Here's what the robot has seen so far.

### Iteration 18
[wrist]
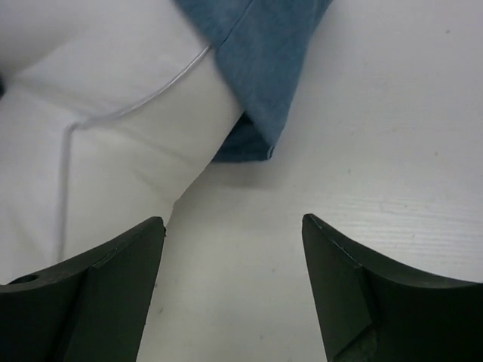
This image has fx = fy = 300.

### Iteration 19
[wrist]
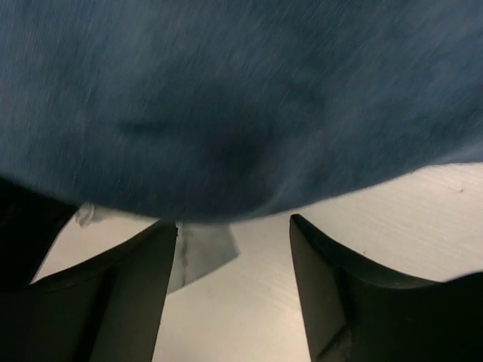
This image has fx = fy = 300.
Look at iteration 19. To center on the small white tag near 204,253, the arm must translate left.
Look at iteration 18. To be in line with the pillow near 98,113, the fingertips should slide 8 centimetres left.
